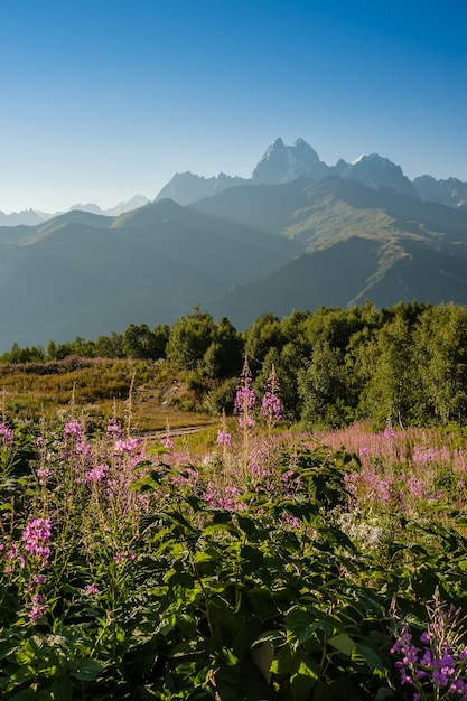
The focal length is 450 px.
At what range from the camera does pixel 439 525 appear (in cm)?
341

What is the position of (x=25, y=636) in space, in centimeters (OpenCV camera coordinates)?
(-111, 152, 239)

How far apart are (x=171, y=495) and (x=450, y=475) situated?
972cm

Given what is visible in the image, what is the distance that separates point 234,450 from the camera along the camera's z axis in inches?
254

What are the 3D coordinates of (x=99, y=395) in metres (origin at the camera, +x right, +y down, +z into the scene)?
(-10.36, 3.50, 34.59)

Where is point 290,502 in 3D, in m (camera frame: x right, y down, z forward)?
(0.35, 0.93, 2.74)

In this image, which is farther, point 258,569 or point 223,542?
point 223,542

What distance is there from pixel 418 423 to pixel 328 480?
1909cm

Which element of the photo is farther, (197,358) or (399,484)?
(197,358)

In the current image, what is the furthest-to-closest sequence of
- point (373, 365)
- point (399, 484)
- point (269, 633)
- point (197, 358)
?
point (197, 358) > point (373, 365) > point (399, 484) > point (269, 633)

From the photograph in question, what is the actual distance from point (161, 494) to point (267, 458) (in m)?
1.06

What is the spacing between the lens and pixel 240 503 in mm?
4180

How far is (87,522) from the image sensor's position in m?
3.37

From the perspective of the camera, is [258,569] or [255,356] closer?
[258,569]

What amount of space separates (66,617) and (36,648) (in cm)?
104

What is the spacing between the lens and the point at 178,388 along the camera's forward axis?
129ft

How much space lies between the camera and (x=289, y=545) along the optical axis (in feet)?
9.27

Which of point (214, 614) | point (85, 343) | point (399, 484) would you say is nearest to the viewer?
point (214, 614)

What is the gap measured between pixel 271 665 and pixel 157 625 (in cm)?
80

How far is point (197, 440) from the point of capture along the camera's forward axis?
23.7 meters

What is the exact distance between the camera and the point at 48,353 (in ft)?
159

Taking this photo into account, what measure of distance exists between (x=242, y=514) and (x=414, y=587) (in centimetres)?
114

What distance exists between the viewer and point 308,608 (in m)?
1.91
